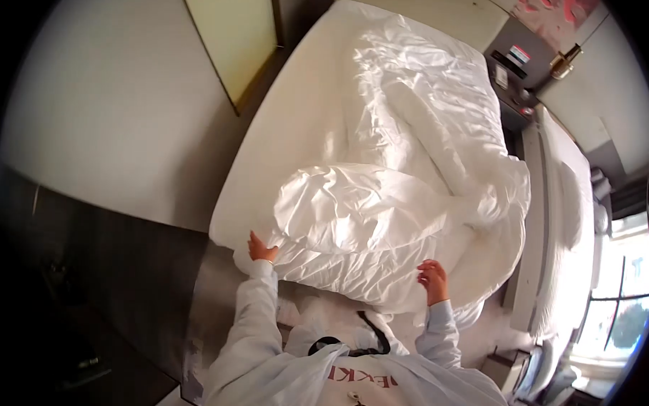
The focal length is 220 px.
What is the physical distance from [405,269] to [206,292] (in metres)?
1.22

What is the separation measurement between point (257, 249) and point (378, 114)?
64.8cm

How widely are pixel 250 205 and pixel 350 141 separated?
1.450 feet

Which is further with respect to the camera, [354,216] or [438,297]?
[354,216]

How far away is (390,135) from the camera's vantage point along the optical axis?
768mm

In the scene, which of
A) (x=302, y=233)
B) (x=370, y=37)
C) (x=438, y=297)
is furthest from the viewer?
(x=370, y=37)

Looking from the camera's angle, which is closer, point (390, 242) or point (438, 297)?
point (438, 297)

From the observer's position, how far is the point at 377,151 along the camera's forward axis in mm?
742

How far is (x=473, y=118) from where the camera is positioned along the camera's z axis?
896 mm

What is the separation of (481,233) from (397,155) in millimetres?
465

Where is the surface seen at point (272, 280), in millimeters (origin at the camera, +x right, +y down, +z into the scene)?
(-136, 203, 536)

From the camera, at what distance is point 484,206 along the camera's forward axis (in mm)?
668

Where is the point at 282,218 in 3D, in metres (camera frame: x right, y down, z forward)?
(-0.128, 0.048, 0.658)

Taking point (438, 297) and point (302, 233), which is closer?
point (438, 297)

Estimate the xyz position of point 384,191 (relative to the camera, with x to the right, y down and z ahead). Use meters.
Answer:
(0.205, -0.041, 0.732)

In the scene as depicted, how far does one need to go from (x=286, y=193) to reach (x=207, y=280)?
3.228 feet

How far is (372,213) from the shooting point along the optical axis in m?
0.72

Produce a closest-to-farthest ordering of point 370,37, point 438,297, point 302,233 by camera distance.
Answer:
point 438,297 < point 302,233 < point 370,37

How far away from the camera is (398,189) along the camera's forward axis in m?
0.76

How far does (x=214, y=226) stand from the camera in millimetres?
814

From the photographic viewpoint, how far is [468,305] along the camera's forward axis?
2.085ft

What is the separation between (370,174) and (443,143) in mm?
412

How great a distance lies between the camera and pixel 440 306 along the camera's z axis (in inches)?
15.79
